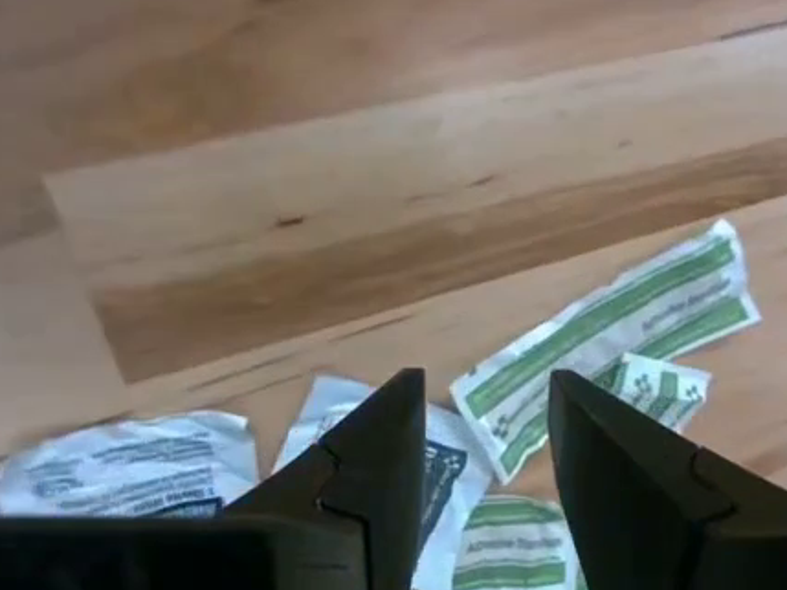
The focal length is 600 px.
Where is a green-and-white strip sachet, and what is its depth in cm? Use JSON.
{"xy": [677, 301], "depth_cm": 16.1}
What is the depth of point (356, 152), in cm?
11.9
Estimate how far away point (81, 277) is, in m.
0.109
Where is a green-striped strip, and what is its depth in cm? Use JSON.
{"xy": [698, 264], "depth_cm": 15.9}
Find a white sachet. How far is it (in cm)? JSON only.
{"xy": [167, 466], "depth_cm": 12.6}
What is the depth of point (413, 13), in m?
0.114
